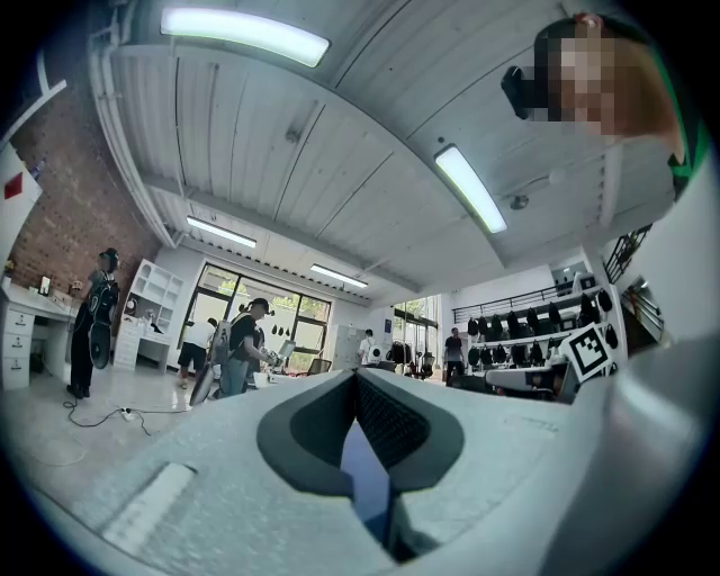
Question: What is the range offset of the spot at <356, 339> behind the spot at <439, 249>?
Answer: 6.4 ft

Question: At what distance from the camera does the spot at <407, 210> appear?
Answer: 6.7 ft

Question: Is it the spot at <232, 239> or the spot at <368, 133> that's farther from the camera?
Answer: the spot at <232, 239>

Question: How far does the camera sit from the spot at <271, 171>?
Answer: 5.4 ft

